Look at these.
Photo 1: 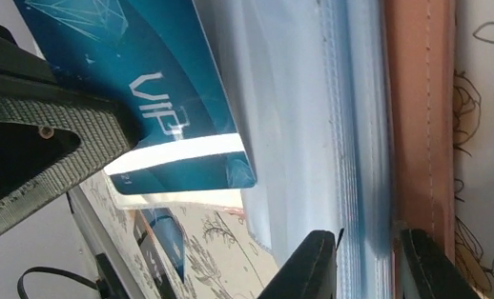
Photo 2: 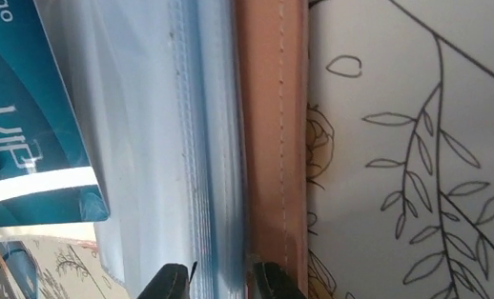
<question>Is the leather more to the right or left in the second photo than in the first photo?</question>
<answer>left</answer>
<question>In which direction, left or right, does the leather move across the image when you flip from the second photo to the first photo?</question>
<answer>right</answer>
